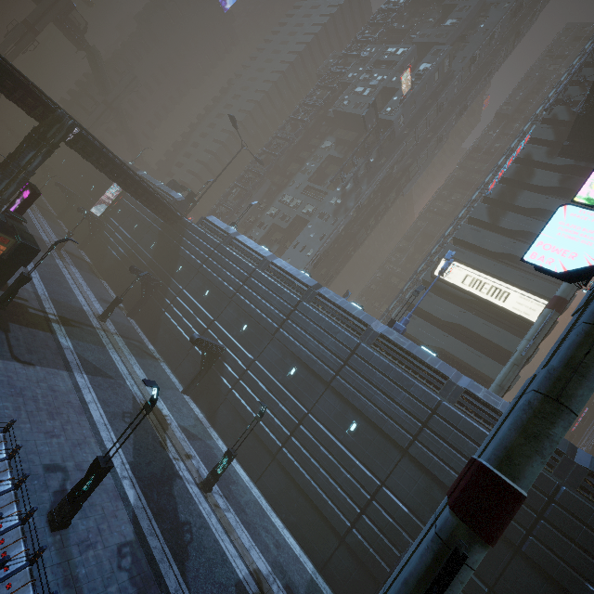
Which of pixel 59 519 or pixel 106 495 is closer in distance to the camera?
pixel 59 519

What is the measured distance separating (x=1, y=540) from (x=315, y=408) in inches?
607

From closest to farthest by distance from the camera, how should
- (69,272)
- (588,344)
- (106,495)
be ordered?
(588,344)
(106,495)
(69,272)

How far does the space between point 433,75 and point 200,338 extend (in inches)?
2011

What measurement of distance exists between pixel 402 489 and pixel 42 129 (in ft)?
126

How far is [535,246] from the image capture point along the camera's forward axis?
7574 mm

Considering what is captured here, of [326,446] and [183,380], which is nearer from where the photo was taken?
[326,446]

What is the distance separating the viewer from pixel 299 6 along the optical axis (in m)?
75.4

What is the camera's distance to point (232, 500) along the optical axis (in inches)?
667

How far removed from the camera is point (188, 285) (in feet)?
99.0

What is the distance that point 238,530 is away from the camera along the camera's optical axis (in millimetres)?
15297

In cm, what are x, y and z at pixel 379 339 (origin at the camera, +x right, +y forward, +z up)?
(575, 2080, -296)

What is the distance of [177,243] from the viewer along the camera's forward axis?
109ft

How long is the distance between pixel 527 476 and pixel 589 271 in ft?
16.0

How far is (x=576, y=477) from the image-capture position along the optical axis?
14.4 m

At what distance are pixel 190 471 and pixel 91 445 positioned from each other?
549cm

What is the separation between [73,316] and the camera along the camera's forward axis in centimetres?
2300

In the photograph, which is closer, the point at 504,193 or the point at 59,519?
the point at 59,519

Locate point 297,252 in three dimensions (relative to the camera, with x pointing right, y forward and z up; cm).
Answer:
(7, 4434, 658)

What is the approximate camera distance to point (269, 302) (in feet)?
82.4

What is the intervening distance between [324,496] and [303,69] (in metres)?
82.2

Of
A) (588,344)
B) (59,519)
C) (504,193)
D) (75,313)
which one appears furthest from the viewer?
(504,193)

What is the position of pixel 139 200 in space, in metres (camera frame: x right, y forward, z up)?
(-16.42, 31.00, 10.12)
